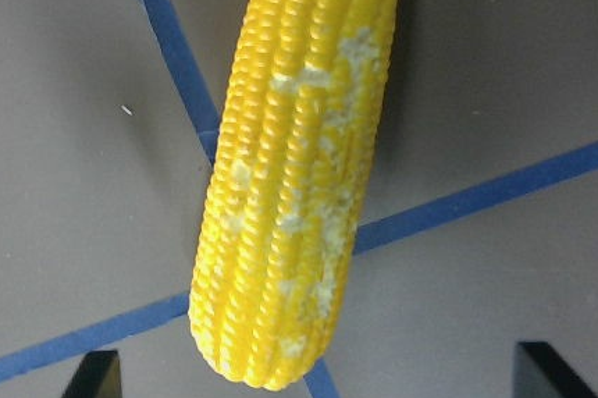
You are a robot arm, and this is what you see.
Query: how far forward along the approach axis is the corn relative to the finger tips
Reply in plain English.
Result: The forward distance from the fingertips along the approach axis to the corn is 3.2 centimeters.
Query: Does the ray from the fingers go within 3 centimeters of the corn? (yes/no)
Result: No.
